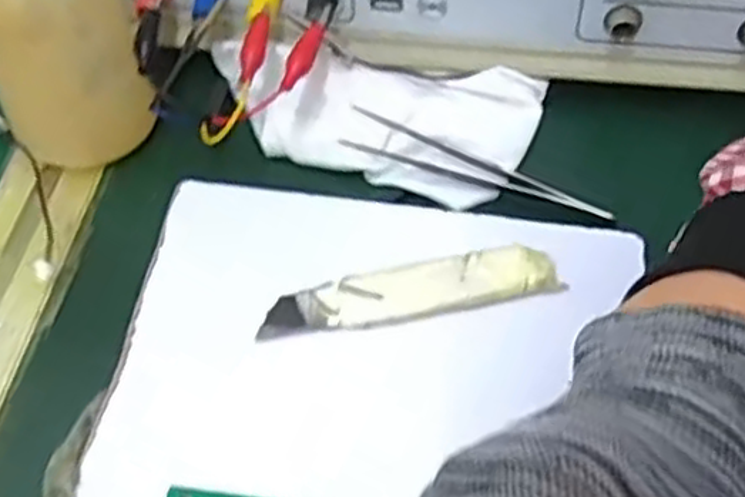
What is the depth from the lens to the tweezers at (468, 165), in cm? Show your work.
Edges: (352, 111), (614, 215)
Real span parallel to the image plane ≈ 12.1 cm
Span in pixels = √((614 − 352)² + (215 − 111)²) = 282 px
Focal length ≈ 890 px
Distance = focal length × real span ÷ span in pixels = 890 × 12.1 ÷ 282 = 38.2 cm
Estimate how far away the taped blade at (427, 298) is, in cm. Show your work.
Edges: (259, 324), (554, 264)
Real span parallel to the image plane ≈ 11.5 cm
Span in pixels = √((554 − 259)² + (324 − 264)²) = 301 px
Distance = focal length × real span ÷ span in pixels = 890 × 11.5 ÷ 301 = 34.0 cm
